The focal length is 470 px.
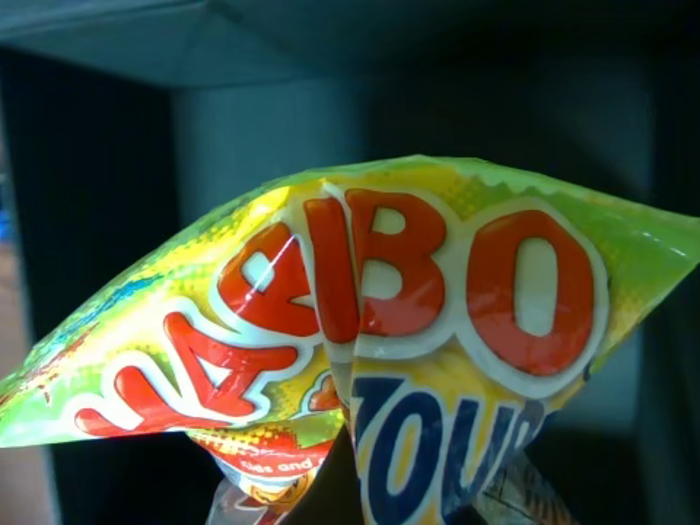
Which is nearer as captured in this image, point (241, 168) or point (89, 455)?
point (89, 455)

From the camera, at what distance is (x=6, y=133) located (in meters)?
0.14

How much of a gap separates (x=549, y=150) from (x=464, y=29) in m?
0.05

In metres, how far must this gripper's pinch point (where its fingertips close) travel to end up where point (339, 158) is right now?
0.12

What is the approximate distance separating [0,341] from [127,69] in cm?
19.7

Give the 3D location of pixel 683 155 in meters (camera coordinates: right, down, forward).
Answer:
(0.099, -0.032, 0.133)

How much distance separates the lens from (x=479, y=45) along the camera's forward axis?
149 millimetres

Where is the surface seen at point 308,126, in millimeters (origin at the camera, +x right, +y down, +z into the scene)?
(-16, -55, 192)

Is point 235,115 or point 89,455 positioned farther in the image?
point 235,115

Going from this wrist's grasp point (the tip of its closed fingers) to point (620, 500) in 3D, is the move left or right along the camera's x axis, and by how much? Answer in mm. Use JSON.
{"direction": "right", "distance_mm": 95}

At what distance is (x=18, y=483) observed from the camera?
296 millimetres

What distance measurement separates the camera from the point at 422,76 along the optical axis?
0.17m

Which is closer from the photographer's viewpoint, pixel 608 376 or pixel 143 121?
pixel 608 376

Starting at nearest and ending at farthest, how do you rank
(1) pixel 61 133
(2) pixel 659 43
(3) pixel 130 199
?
(2) pixel 659 43 → (1) pixel 61 133 → (3) pixel 130 199

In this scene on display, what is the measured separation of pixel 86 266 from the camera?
0.17 meters

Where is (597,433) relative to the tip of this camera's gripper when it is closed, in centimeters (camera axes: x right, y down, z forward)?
(8.7, 3.0, 7.7)

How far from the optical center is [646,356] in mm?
160

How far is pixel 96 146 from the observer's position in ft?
0.57

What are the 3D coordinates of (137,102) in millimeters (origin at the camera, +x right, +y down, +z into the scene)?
(-83, -63, 191)

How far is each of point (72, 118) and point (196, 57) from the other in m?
0.05

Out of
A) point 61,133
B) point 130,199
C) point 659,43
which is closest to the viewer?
point 659,43

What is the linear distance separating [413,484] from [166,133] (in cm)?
19.1

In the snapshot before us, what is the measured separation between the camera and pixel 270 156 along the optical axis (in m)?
0.20

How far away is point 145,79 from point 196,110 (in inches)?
0.99

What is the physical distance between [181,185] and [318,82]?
7.8 centimetres

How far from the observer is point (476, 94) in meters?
0.17

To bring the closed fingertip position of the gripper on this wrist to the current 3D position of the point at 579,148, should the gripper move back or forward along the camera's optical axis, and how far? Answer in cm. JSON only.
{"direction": "forward", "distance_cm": 6.4}
